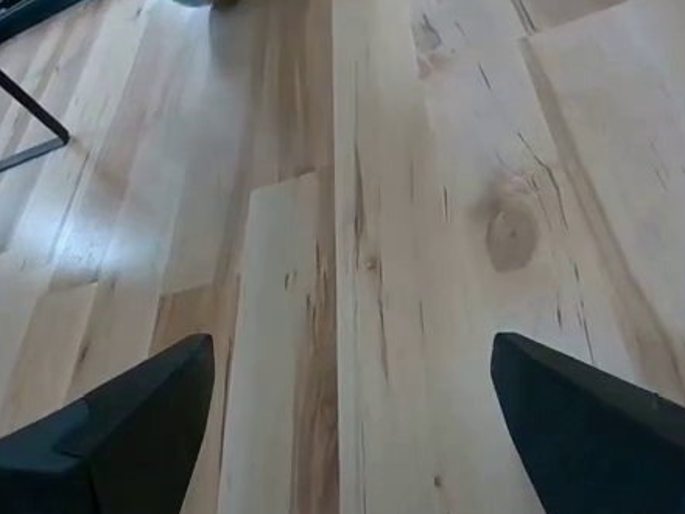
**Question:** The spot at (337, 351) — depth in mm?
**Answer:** About 179 millimetres.

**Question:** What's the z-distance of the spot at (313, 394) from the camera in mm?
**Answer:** About 173 millimetres.

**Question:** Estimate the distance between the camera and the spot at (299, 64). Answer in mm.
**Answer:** About 288 millimetres.

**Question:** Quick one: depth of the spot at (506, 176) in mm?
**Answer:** About 193 millimetres.

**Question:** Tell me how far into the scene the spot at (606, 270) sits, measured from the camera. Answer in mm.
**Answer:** About 160 millimetres.

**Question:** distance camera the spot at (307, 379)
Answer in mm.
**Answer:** About 178 millimetres.

